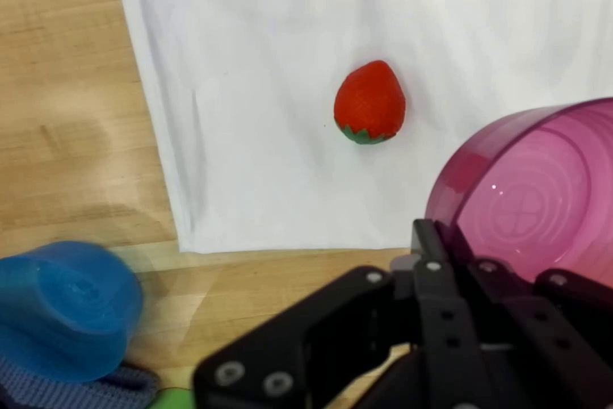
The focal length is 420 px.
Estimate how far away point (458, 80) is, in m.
0.275
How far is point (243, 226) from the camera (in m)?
0.327
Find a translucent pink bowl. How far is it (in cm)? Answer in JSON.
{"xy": [574, 189], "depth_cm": 20.2}
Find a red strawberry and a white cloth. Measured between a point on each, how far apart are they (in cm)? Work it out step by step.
Red strawberry: at (369, 108), depth: about 25.0 cm
White cloth: at (278, 186), depth: about 31.3 cm
Gap across the image: about 8.1 cm
Depth gap = 31.3 - 25.0 = 6.3 cm
Straight-line distance = sqrt(gap across the image^2 + depth gap^2) = sqrt(8.1^2 + 6.3^2) = 10.3 cm
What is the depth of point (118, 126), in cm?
30.3
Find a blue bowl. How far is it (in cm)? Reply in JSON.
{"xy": [54, 313], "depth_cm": 37.7}
